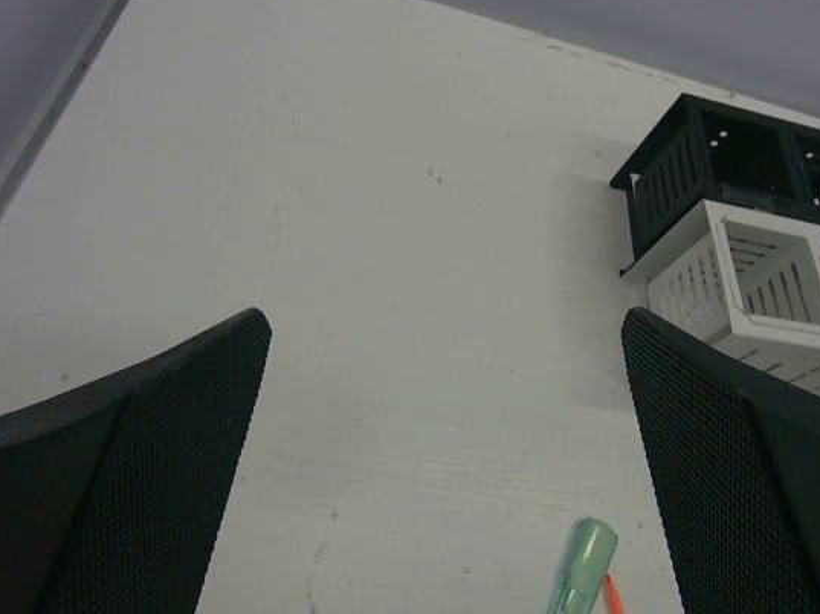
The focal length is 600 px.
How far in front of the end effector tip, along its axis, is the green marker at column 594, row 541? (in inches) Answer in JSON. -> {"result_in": 1.6}
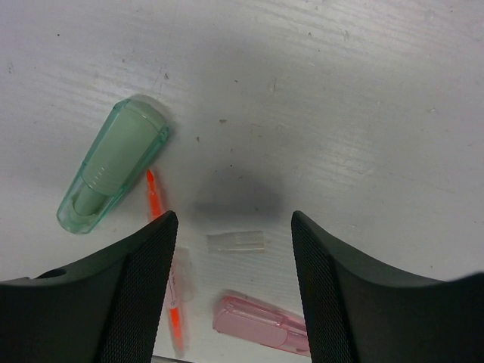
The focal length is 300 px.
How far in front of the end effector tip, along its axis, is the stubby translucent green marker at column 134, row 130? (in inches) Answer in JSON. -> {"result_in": 1.1}
